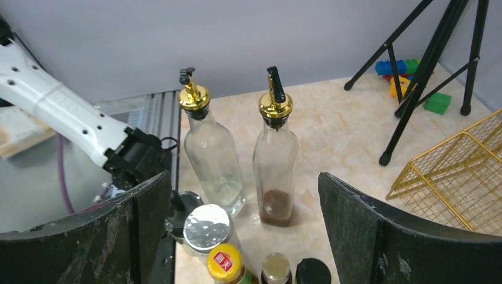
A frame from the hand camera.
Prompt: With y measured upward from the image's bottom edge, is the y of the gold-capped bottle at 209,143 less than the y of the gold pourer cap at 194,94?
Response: yes

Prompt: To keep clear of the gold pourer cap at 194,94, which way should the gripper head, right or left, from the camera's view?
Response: right

